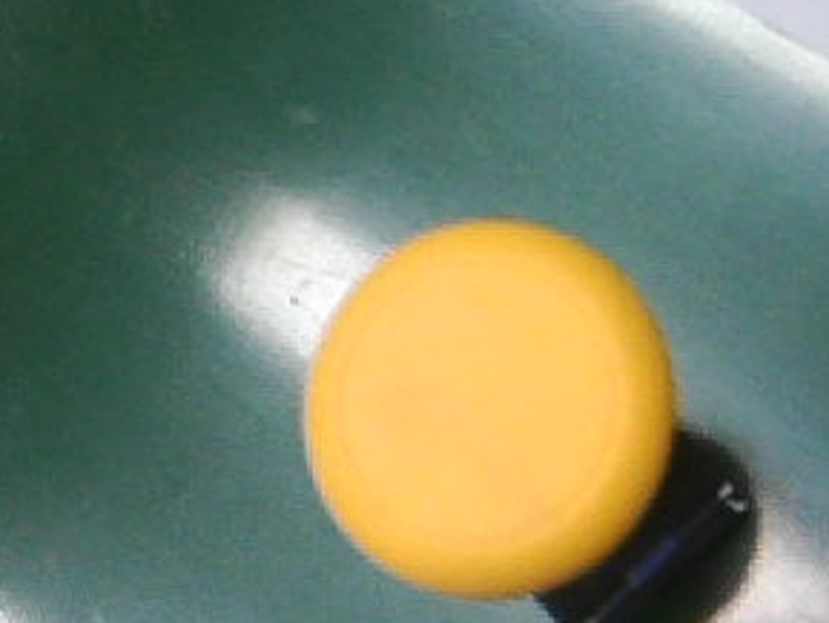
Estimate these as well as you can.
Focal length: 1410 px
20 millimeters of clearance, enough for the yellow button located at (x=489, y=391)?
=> no
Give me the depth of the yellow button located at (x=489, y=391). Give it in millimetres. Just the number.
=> 136
